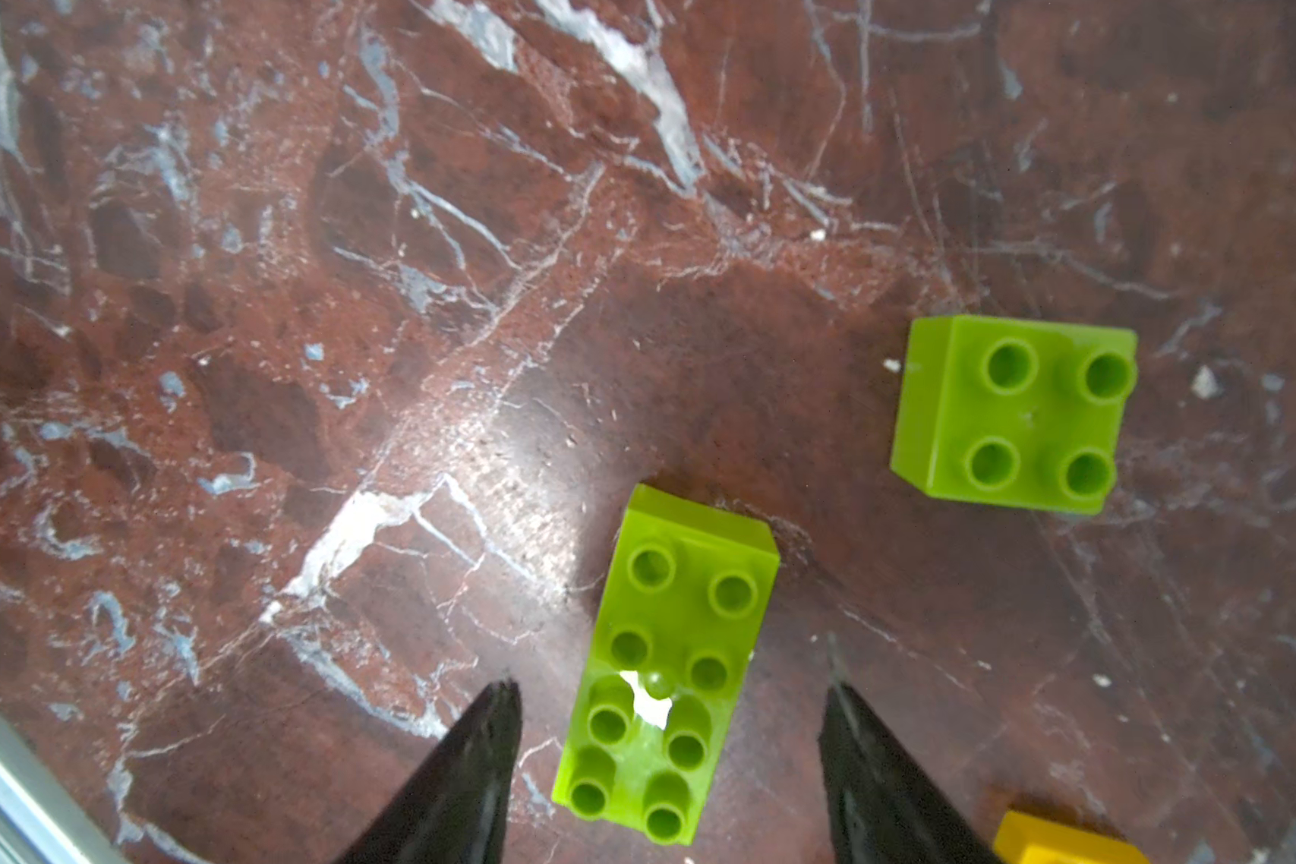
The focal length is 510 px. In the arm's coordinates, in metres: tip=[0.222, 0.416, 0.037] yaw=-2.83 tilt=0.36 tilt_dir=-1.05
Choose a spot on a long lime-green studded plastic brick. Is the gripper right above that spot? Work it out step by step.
Long lime-green studded plastic brick: at (665, 680)
Where the gripper would land: (673, 672)
Error right in the picture ≈ -0.002 m
Error up in the picture ≈ -0.003 m
Picture right, in the arm's axes = (cos(yaw), sin(yaw)) = (cos(-2.83), sin(-2.83)) = (-0.952, -0.307)
Picture up, in the arm's axes = (-sin(yaw), cos(yaw)) = (0.307, -0.952)
Move = error right × picture right + error up × picture up = -0.002 × (-0.952, -0.307) + (-0.003) × (0.307, -0.952) = (0.001, 0.003) m
Target = tip + move = (0.222, 0.416) + (0.001, 0.003) = (0.223, 0.419) m
Length of the move = √(0.001² + 0.003²) = 0.003 m
Lined up (within 0.02 m)? 0.003 < 0.02, so yes
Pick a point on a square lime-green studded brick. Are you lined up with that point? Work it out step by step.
Square lime-green studded brick: at (1009, 414)
Where the gripper would land: (673, 672)
Error right in the picture ≈ 0.060 m
Error up in the picture ≈ 0.050 m
Picture right, in the arm's axes = (cos(yaw), sin(yaw)) = (cos(-2.83), sin(-2.83)) = (-0.952, -0.307)
Picture up, in the arm's axes = (-sin(yaw), cos(yaw)) = (0.307, -0.952)
Move = error right × picture right + error up × picture up = 0.060 × (-0.952, -0.307) + 0.050 × (0.307, -0.952) = (-0.042, -0.066) m
Target = tip + move = (0.222, 0.416) + (-0.042, -0.066) = (0.180, 0.350) m
Length of the move = √((-0.042)² + (-0.066)²) = 0.078 m
Lined up (within 0.02 m)? 0.078 ≥ 0.02, so no
